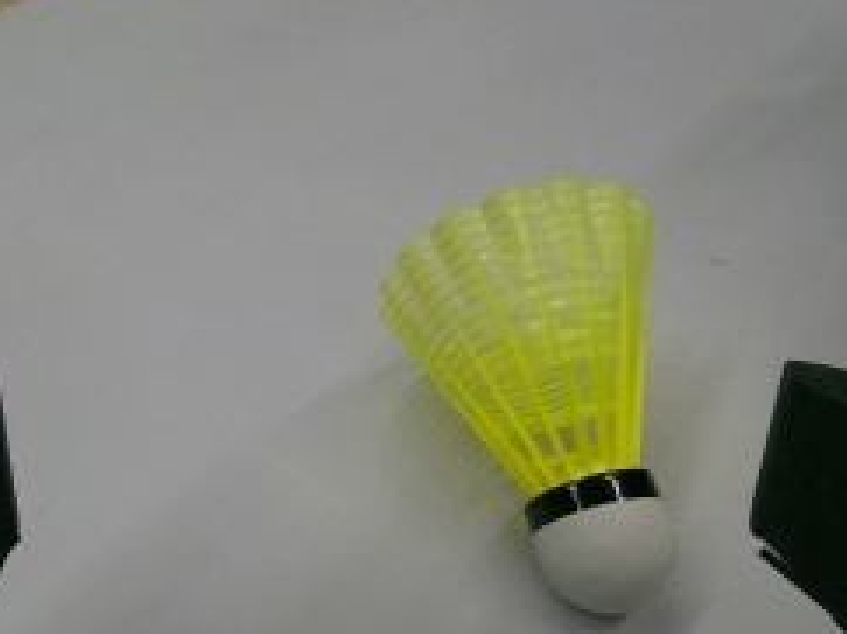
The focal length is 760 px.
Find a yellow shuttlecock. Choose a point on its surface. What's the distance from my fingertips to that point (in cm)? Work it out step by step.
Where the fingertips would meet: pixel (400, 398), depth ≈ 11.2 cm
Yellow shuttlecock: pixel (516, 292), depth ≈ 15.4 cm
Ahead = object depth - fingertip depth = 15.4 - 11.2 = 4.2 cm
Right of the fingertips ≈ 2.7 cm
Down from the fingertips ≈ -2.1 cm
Straight-line distance = √(ahead² + right² + down²) = √(4.2² + 2.7² + (-2.1)²) = 5.4 cm
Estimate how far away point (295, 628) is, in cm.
15.8
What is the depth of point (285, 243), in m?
0.249
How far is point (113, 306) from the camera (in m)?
0.233
